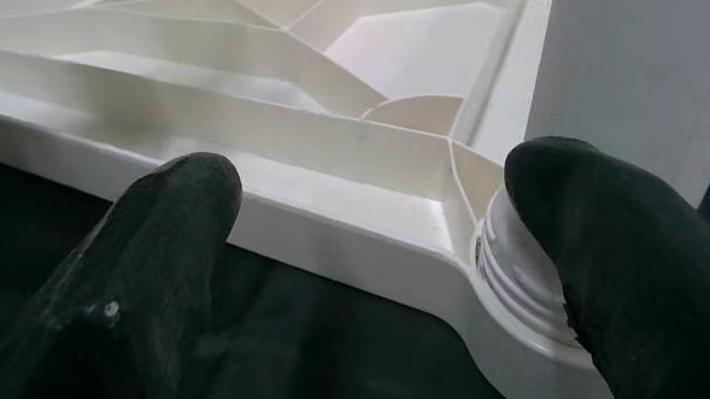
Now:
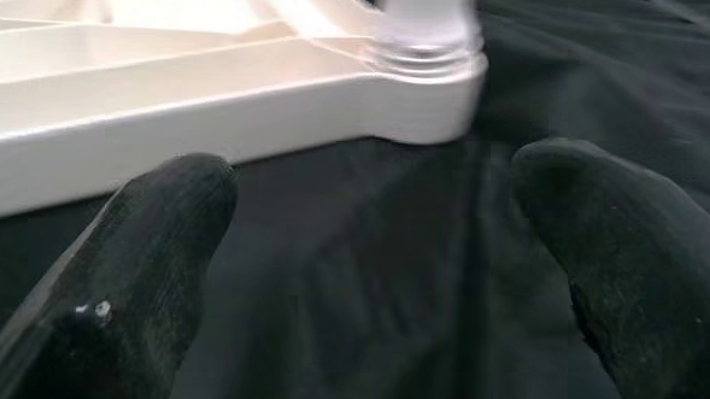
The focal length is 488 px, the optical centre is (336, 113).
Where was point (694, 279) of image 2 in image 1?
on the gripper
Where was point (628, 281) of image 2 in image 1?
on the gripper
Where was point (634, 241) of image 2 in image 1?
on the gripper
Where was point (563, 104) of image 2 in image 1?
out of view
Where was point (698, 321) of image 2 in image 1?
on the gripper
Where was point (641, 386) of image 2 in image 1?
on the gripper
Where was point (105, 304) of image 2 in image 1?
on the gripper
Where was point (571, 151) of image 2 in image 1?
on the gripper
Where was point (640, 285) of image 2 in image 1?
on the gripper
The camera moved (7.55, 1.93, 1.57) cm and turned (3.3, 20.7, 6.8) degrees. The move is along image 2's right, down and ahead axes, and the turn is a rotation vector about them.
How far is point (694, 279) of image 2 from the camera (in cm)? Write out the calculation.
Same point in image 1: it moves with the camera, so can't triangulate
Estimated depth ≈ 6.0 cm
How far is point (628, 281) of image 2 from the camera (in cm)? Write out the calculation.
Same point in image 1: it moves with the camera, so can't triangulate
Estimated depth ≈ 6.8 cm
